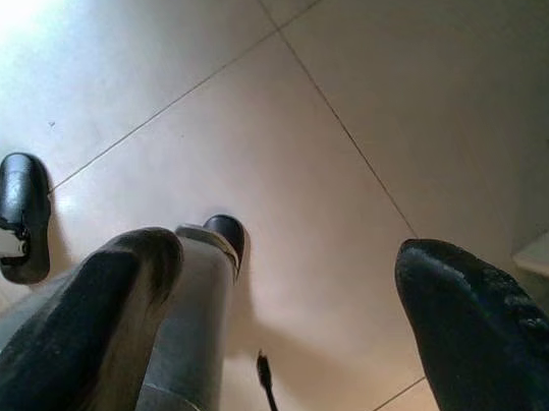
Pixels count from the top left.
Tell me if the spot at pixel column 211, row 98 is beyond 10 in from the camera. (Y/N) Y
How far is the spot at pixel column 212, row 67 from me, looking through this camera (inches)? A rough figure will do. 24 in
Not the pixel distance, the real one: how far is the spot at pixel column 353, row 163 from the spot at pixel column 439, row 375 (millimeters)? 546 mm
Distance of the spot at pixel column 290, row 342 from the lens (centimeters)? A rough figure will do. 62 cm
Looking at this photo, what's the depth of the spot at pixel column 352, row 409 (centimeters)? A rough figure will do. 64 cm
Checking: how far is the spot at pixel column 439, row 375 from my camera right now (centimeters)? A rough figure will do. 8 cm
